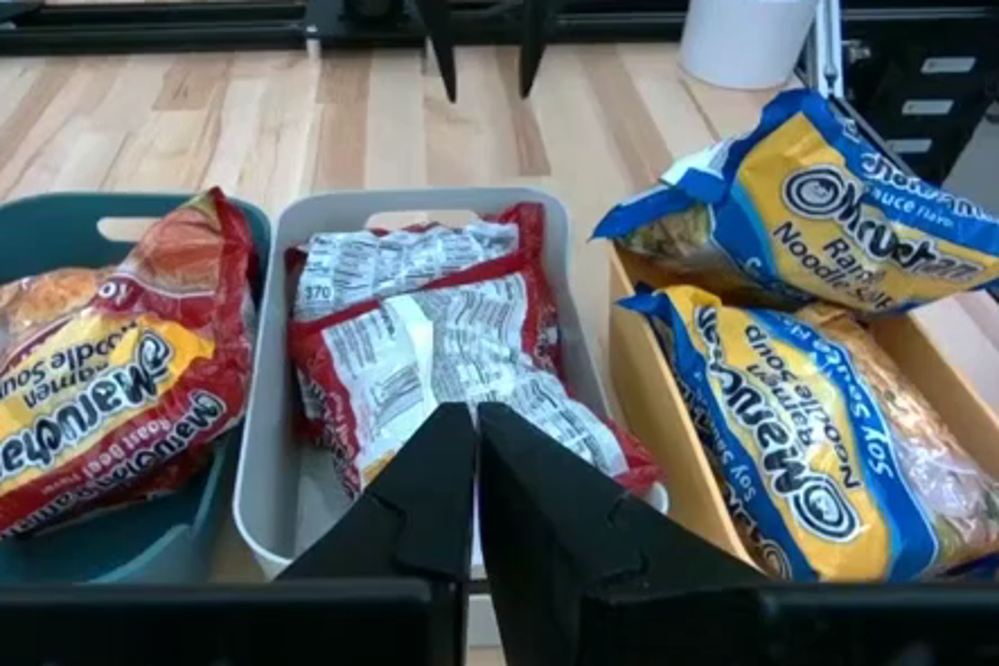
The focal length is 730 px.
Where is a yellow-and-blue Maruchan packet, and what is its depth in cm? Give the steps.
Location: (785, 215)
Opposite edges: (794, 305), (871, 144)
Size in pixels = √((871 − 794)² + (305 − 144)²) = 178 px
Physical size ≈ 6.7 cm
Depth = focal length × physical size / size in pixels = 730 × 6.7 / 178 = 27.5 cm
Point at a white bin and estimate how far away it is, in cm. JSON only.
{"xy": [289, 506], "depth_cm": 30.6}
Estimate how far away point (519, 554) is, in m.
0.078
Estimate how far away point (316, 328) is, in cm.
30.6
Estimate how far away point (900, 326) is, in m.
0.312
